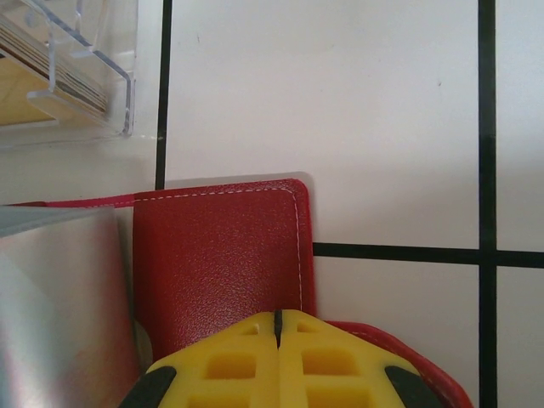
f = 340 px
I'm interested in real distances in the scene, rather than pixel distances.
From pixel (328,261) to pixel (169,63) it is 87 millimetres.
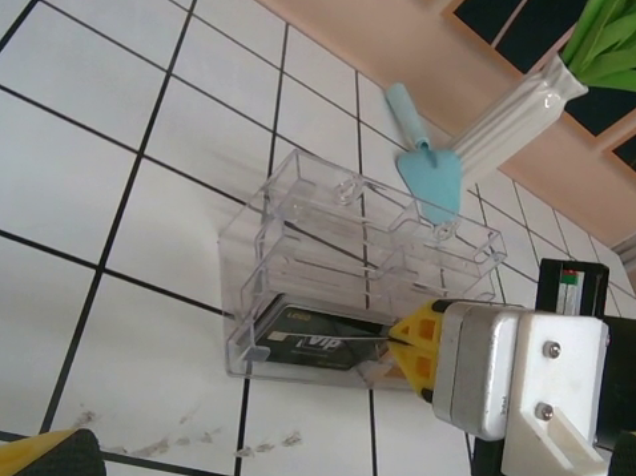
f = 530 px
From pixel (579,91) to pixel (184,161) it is 390 millimetres.
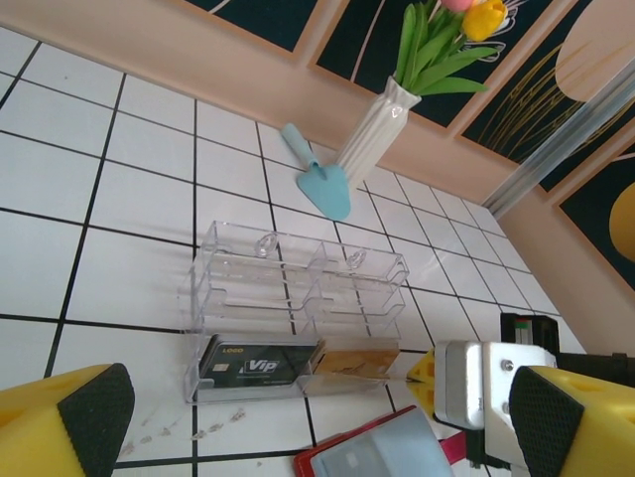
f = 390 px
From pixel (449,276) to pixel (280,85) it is 413 millimetres.
